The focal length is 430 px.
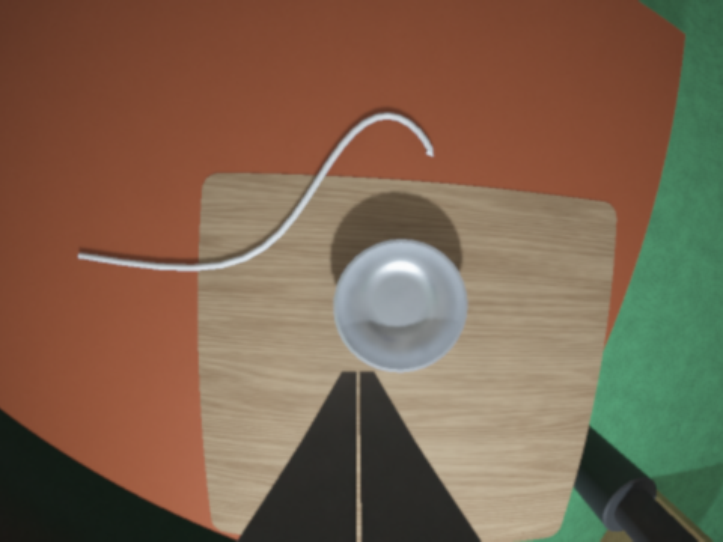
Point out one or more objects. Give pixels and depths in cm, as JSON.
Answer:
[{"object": "bowl", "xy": [399, 306], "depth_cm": 41.7}]

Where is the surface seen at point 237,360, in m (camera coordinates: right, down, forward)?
(-0.130, 0.094, 0.427)

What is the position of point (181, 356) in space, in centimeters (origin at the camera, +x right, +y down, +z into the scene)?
(-19.5, 9.2, 42.7)

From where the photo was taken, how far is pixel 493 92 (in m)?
0.40

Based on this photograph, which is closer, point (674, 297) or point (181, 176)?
point (181, 176)

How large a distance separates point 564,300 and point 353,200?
247 mm

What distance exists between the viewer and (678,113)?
1.08 meters

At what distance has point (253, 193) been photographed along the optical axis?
412mm

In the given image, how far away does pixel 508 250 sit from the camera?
0.42 m

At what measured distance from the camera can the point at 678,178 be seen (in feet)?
3.62

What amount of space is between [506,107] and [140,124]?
1.295 feet

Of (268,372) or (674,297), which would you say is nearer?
(268,372)

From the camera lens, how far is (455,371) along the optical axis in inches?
16.83

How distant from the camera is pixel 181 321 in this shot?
424 mm

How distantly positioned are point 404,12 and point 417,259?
266 mm

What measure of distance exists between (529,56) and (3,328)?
734 mm

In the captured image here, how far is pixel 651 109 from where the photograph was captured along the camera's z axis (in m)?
0.40
